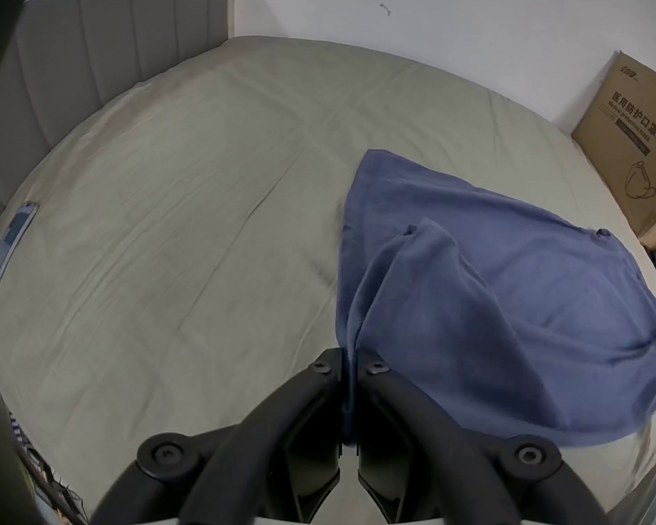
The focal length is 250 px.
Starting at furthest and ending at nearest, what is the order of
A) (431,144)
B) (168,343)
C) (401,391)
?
(431,144) → (168,343) → (401,391)

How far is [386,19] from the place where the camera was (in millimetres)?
583

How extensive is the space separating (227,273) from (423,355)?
0.562 feet

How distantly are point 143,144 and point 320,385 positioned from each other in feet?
1.316

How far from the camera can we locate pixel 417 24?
0.570 meters

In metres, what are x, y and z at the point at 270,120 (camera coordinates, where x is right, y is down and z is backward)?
(-0.089, -0.206, -0.330)

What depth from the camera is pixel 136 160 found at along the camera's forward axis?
26.9 centimetres

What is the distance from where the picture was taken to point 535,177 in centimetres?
35.3

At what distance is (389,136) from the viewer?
13.32 inches

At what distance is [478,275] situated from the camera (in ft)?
0.713

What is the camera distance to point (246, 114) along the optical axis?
1.105 ft

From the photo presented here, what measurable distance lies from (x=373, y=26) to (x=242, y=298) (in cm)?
97.4

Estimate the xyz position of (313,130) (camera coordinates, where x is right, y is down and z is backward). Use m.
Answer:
(-0.023, -0.184, -0.325)

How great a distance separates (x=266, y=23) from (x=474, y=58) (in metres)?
0.803

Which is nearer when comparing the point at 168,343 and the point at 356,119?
the point at 168,343

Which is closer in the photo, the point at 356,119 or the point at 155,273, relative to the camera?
the point at 155,273

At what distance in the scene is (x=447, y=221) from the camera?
25.3 centimetres

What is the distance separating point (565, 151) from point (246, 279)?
2.984 feet

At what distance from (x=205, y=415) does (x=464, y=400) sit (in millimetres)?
194

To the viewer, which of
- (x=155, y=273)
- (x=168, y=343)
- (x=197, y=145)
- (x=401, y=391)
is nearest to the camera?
(x=401, y=391)

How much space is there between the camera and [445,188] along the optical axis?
0.269 meters

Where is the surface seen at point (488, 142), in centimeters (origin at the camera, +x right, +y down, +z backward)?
(30.8, -22.9, -38.7)

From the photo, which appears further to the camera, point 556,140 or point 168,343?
point 556,140
